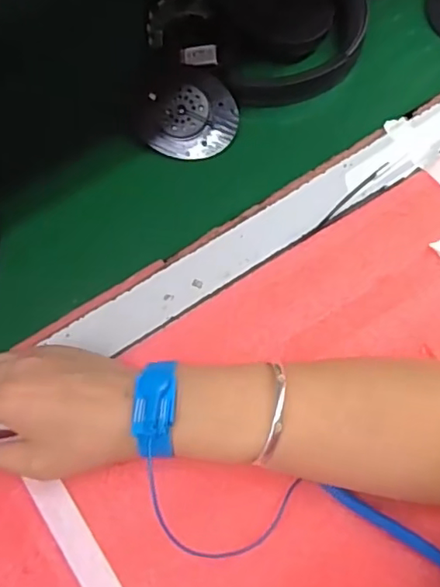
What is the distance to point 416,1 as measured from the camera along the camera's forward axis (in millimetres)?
488

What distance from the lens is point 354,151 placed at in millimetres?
446

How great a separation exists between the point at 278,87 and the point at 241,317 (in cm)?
19.2

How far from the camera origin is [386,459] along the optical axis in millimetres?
315

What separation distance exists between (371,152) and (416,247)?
88 millimetres

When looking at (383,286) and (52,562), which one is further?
(383,286)

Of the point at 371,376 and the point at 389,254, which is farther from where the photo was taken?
the point at 389,254

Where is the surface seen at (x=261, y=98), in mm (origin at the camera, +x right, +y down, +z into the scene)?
(33, -155, 454)

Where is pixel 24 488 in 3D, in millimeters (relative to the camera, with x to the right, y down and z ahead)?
(-122, 121, 366)

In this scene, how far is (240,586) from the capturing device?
0.340 m

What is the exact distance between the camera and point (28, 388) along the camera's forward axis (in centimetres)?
32.3

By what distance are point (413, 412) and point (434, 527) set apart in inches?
3.38

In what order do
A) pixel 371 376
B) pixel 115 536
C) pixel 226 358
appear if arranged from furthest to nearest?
pixel 226 358 → pixel 115 536 → pixel 371 376

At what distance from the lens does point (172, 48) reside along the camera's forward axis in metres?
0.466

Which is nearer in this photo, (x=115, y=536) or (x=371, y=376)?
(x=371, y=376)

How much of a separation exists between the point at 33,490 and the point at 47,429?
61 millimetres

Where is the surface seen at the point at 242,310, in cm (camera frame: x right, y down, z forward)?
(1.6, 1.2, 40.3)

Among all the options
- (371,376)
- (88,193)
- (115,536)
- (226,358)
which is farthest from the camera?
(88,193)

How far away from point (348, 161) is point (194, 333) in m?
0.179

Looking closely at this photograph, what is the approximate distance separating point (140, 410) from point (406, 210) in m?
0.237

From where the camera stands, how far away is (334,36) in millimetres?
466

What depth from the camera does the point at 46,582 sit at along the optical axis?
34.9cm

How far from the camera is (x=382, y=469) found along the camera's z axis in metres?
0.317
